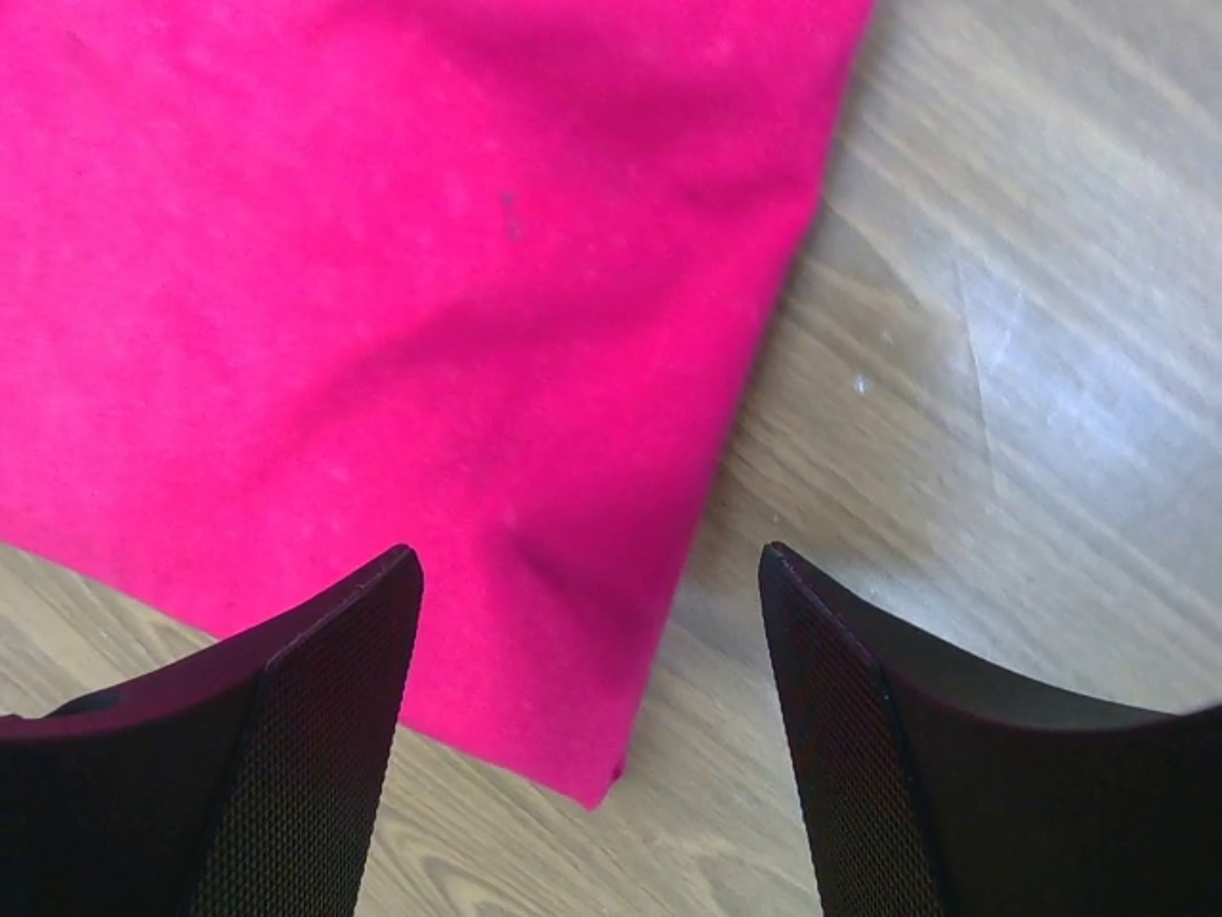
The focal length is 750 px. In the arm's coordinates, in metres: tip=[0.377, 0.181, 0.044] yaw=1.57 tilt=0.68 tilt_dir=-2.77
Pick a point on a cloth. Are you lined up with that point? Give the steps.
Cloth: pixel (367, 276)
Where the gripper would land if lowered vertically: (614, 528)
Offset right in the picture ~ -0.054 m
Offset up in the picture ~ 0.055 m
Picture right, in the arm's axes = (cos(yaw), sin(yaw)) = (cos(1.57), sin(1.57)) = (0.001, 1.000)
Picture up, in the arm's axes = (-sin(yaw), cos(yaw)) = (-1.000, 0.001)
Move = offset right * picture right + offset up * picture up = -0.054 * (0.001, 1.000) + 0.055 * (-1.000, 0.001) = (-0.055, -0.054) m
New position = tip + move = (0.377, 0.181) + (-0.055, -0.054) = (0.322, 0.127) m
Length of the move = sqrt((-0.055)**2 + (-0.054)**2) = 0.077 m
Lined up (within 0.02 m)? 0.077 >= 0.02, so no
